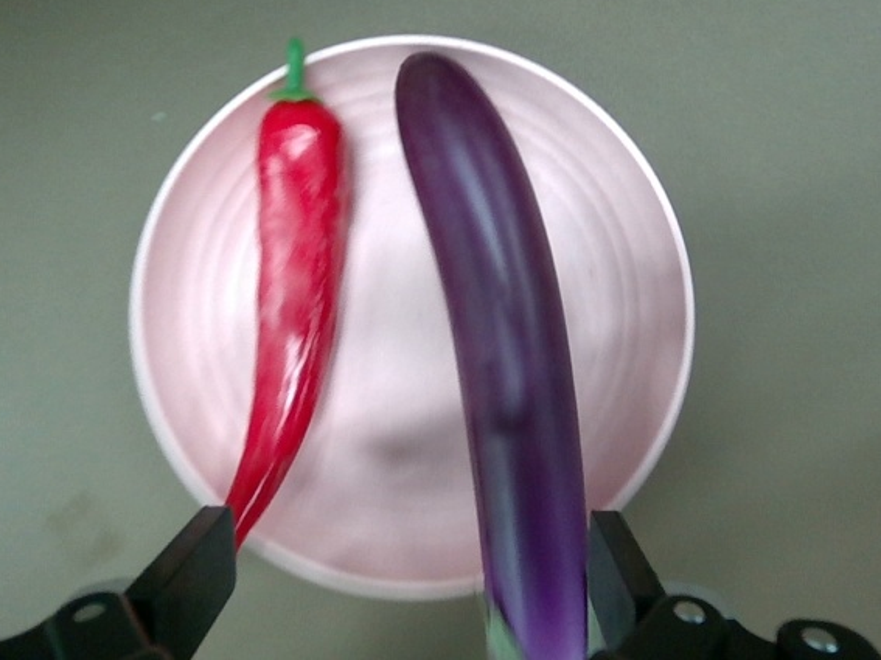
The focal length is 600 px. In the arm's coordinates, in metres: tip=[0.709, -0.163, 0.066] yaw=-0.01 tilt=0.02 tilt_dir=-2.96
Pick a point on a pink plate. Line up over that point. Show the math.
Pink plate: at (370, 516)
Going straight down, the gripper lands at: (430, 435)
Offset right in the image ≈ -0.024 m
Offset up in the image ≈ -0.029 m
Image right, in the arm's axes = (cos(yaw), sin(yaw)) = (cos(-0.01), sin(-0.01)) = (1.000, -0.010)
Image up, in the arm's axes = (-sin(yaw), cos(yaw)) = (0.010, 1.000)
Move = offset right × image right + offset up × image up = -0.024 × (1.000, -0.010) + (-0.029) × (0.010, 1.000) = (-0.024, -0.029) m
New position = tip + move = (0.709, -0.163) + (-0.024, -0.029) = (0.685, -0.192) m
Length of the move = √((-0.024)² + (-0.029)²) = 0.038 m
Lined up already (within 0.02 m)? 0.038 ≥ 0.02, so no
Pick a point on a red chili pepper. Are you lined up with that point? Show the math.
Red chili pepper: at (300, 143)
Going straight down, the gripper lands at: (430, 435)
Offset right in the image ≈ -0.038 m
Offset up in the image ≈ 0.110 m
Image right, in the arm's axes = (cos(yaw), sin(yaw)) = (cos(-0.01), sin(-0.01)) = (1.000, -0.010)
Image up, in the arm's axes = (-sin(yaw), cos(yaw)) = (0.010, 1.000)
Move = offset right × image right + offset up × image up = -0.038 × (1.000, -0.010) + 0.110 × (0.010, 1.000) = (-0.037, 0.110) m
New position = tip + move = (0.709, -0.163) + (-0.037, 0.110) = (0.672, -0.053) m
Length of the move = √((-0.037)² + 0.110²) = 0.116 m
Lined up (within 0.02 m)? 0.116 ≥ 0.02, so no
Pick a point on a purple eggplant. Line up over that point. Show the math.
Purple eggplant: at (463, 156)
Going straight down, the gripper lands at: (430, 435)
Offset right in the image ≈ 0.016 m
Offset up in the image ≈ 0.102 m
Image right, in the arm's axes = (cos(yaw), sin(yaw)) = (cos(-0.01), sin(-0.01)) = (1.000, -0.010)
Image up, in the arm's axes = (-sin(yaw), cos(yaw)) = (0.010, 1.000)
Move = offset right × image right + offset up × image up = 0.016 × (1.000, -0.010) + 0.102 × (0.010, 1.000) = (0.017, 0.102) m
New position = tip + move = (0.709, -0.163) + (0.017, 0.102) = (0.726, -0.061) m
Length of the move = √(0.017² + 0.102²) = 0.103 m
Lined up already (within 0.02 m)? 0.103 ≥ 0.02, so no
